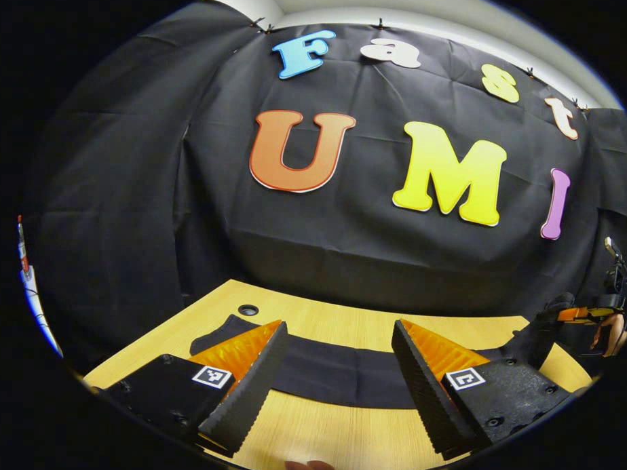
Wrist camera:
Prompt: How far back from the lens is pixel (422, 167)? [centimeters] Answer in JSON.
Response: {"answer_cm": 47.1}

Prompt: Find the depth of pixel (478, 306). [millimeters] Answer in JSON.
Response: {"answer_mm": 502}

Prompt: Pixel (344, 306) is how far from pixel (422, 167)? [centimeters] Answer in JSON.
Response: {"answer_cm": 46.2}

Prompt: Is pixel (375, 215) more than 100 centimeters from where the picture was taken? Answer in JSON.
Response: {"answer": false}

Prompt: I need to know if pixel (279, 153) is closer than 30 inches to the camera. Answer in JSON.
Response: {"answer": true}

